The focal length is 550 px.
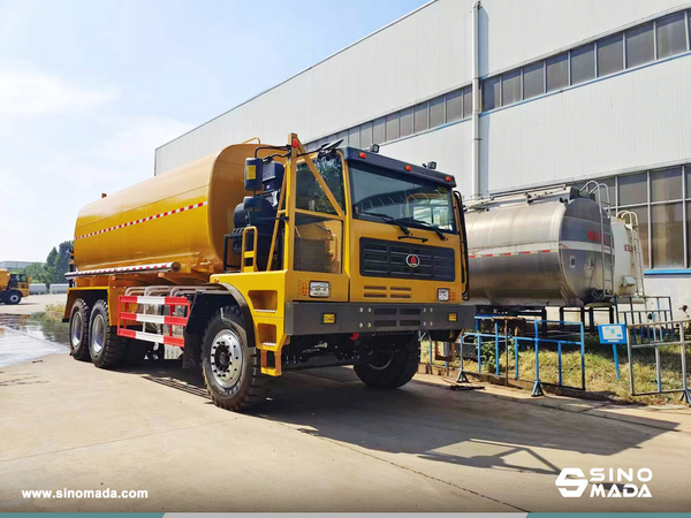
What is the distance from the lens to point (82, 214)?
42.2 ft

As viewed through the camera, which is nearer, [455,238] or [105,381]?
[455,238]

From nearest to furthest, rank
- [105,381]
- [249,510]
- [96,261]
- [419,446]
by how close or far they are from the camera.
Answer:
[249,510]
[419,446]
[105,381]
[96,261]

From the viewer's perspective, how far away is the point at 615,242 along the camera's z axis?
494 inches

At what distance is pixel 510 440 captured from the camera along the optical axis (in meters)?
5.94

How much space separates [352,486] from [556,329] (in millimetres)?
11278

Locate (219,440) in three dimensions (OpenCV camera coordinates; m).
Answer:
(-1.30, 1.87, 5.64)

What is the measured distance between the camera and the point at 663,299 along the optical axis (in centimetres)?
1597

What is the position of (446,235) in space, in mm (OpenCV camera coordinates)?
(1398, -328, 7578)

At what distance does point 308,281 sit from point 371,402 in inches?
99.0

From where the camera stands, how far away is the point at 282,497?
4.13 m

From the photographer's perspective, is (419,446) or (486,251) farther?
(486,251)

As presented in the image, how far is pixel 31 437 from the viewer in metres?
5.73

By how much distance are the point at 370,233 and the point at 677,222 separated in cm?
1304

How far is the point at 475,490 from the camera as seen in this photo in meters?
4.34

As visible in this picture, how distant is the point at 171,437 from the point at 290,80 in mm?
26608

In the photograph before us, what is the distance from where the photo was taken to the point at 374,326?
21.3 ft

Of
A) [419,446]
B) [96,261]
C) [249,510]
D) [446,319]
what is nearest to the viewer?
[249,510]

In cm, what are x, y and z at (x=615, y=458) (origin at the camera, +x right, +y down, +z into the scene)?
(261, 193, 528)

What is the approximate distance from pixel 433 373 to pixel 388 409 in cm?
337

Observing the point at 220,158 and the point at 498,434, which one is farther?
the point at 220,158

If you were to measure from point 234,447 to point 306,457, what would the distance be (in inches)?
30.9

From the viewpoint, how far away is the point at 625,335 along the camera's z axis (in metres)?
8.02
